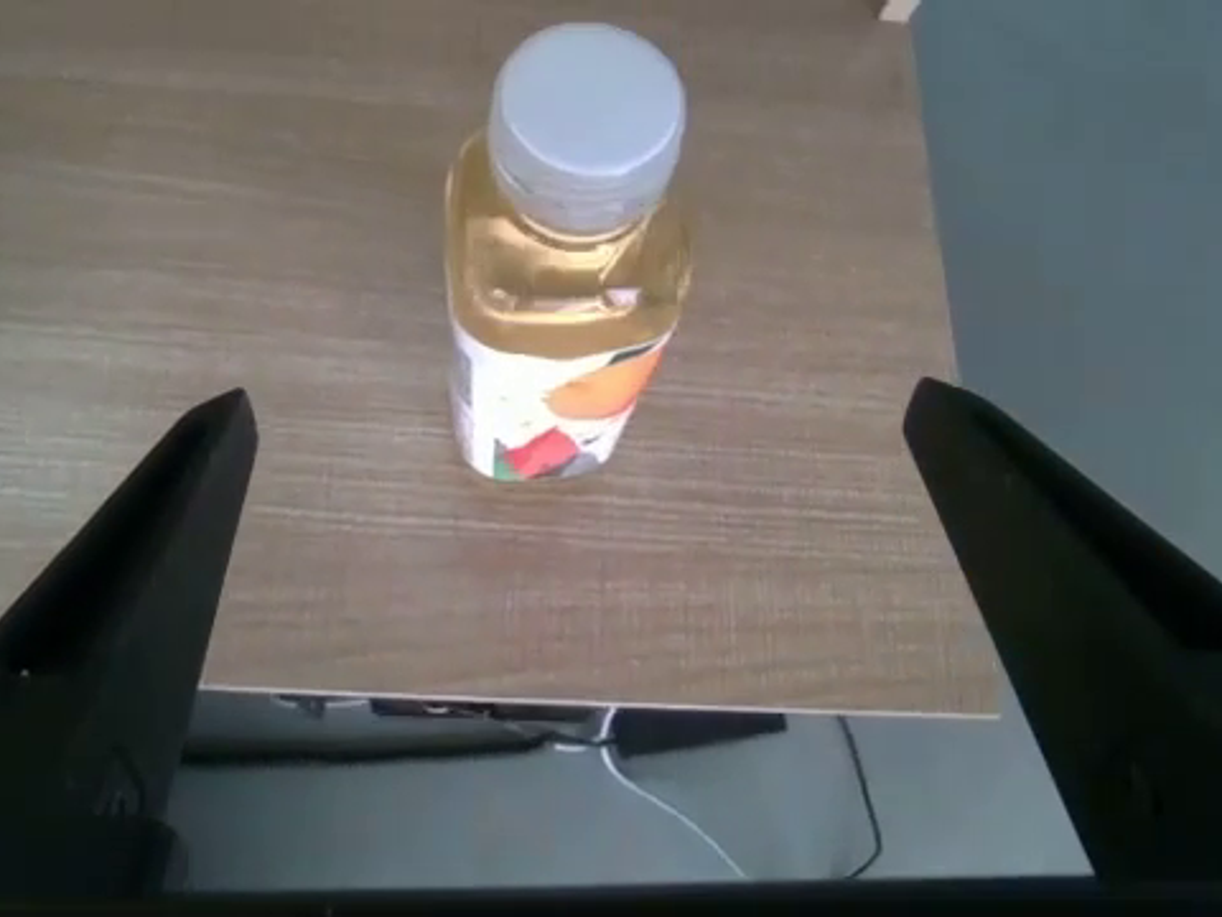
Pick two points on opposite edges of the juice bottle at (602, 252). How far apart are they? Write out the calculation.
Physical size ≈ 5.9 cm
Endpoints: (446, 252), (688, 252)
Size in pixels = 688 - 446 = 242 px
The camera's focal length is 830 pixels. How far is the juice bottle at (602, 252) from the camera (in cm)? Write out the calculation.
Depth = focal length · physical size / size in pixels = 830 · 5.9 / 242 = 20.2 cm
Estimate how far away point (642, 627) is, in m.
0.313
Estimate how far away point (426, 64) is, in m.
0.379
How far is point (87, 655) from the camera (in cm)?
7.3
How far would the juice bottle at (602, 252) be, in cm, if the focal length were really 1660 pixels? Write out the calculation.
Depth = focal length · physical size / size in pixels = 1660 · 5.9 / 242 = 40.5 cm
